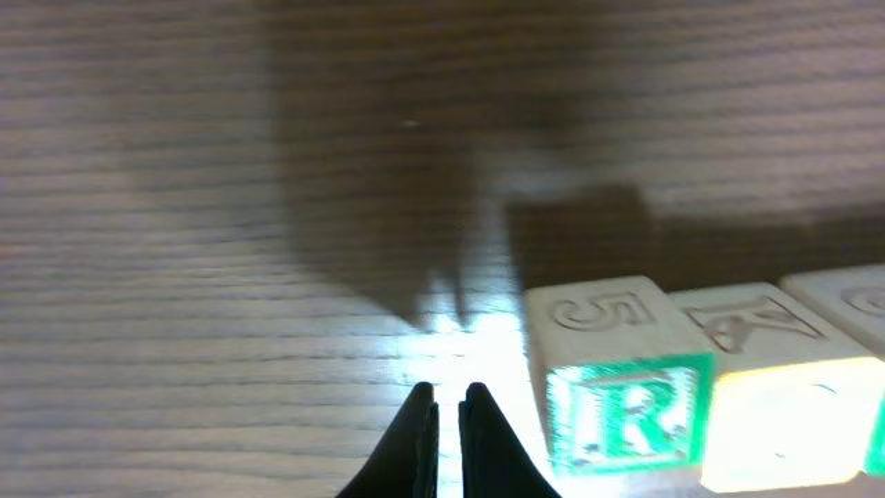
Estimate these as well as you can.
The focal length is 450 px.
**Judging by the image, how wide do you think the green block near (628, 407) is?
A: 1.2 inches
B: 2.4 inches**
A: 1.2 inches

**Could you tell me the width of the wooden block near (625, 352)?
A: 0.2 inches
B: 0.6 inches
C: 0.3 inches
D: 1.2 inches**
D: 1.2 inches

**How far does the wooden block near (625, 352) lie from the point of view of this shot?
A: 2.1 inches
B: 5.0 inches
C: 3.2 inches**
C: 3.2 inches

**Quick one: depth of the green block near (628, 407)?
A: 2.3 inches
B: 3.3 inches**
B: 3.3 inches

